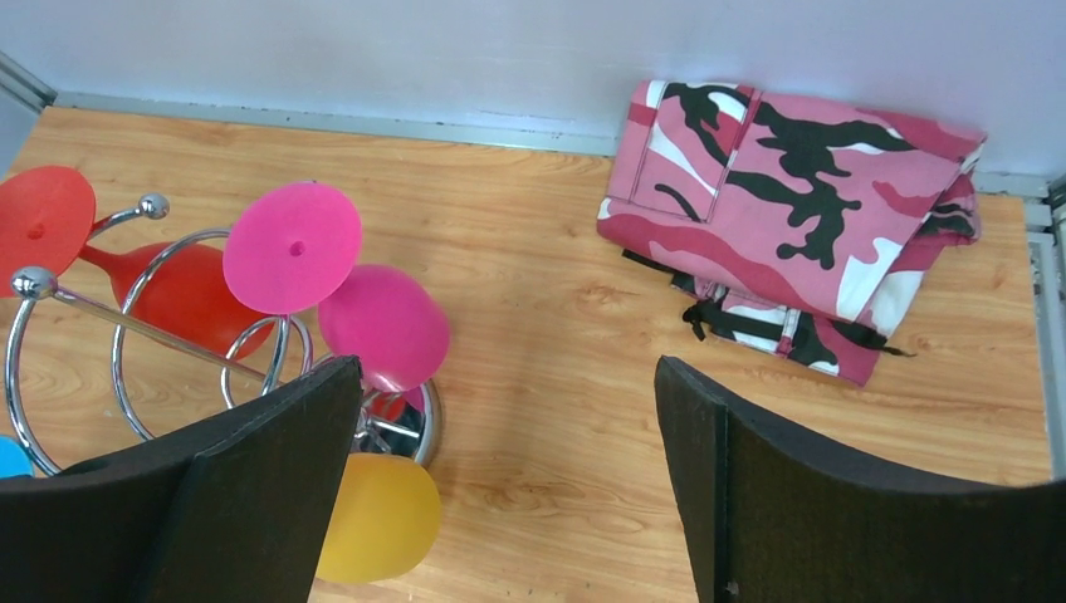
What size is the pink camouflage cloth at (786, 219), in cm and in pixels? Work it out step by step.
True size ≈ 26.3 cm
Endpoints: (614, 170), (933, 262)
Size in the image = √((933 - 614)² + (262 - 170)²) = 332 px
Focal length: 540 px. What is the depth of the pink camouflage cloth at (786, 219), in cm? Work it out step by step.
Depth = focal length · true size / size in the image = 540 · 26.3 / 332 = 42.8 cm
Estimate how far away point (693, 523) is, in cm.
11.6
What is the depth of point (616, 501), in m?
0.436
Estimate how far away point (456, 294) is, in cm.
52.0
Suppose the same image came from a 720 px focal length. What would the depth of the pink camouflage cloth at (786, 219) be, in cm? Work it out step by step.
Depth = focal length · true size / size in the image = 720 · 26.3 / 332 = 57.0 cm
